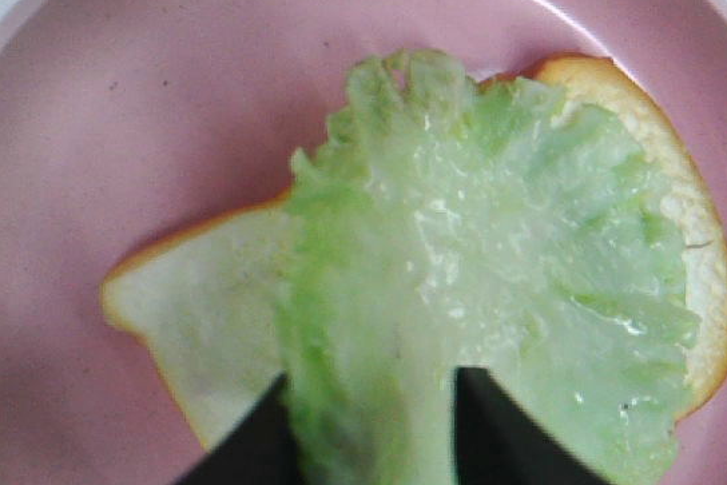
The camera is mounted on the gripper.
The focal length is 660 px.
<question>Left/right offset of the bread slice seen at (210, 314) with respect to the end effector?
[A] right: 3.3 cm [B] left: 3.3 cm</question>
<answer>B</answer>
<question>How far must you still advance to be level with the bread slice seen at (210, 314)?
[A] 2.8 cm [B] 4.5 cm [C] 1.7 cm</question>
<answer>C</answer>
